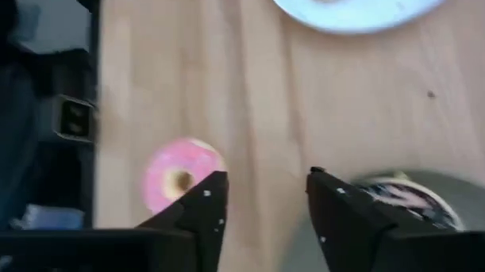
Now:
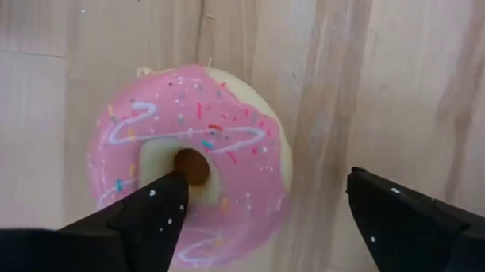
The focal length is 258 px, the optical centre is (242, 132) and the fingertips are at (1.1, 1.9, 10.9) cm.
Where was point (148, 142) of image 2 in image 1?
[168, 170]
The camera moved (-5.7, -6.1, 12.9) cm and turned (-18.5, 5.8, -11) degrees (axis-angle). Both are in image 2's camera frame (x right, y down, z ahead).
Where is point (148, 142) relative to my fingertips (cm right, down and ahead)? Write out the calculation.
Match in image 1: (168, 170)
Lens distortion: small
Corrected for the turn = (168, 170) rotated by (18.5, -5.8, 11) degrees = (139, 68)
Shift in y = 68 - 142 = -74 px
Pixels from centre = 68 - 132 = -64 px
Depth = (focal length * move down - pixels from centre * move ahead) / shift = (258 * (-6.1) - (-64) * 12.9) / (-74) = (-1573.8 - (-825.6)) / (-74) = -748.2 / (-74) = 10.1 cm
Right of the camera = (x - centre x) * depth / focal length = (148 - 242) * 10.1 / 258 = -3.7 cm
Down from the camera = (y - centre y) * depth / focal length = (142 - 132) * 10.1 / 258 = 0.4 cm
Offset = (right, down, depth) - fingertips = (-3.7, 0.4, 10.1) - (1.1, 1.9, 10.9) = (-4.8, -1.5, -0.8) cm
Would closing now pinch that exact spot? maybe
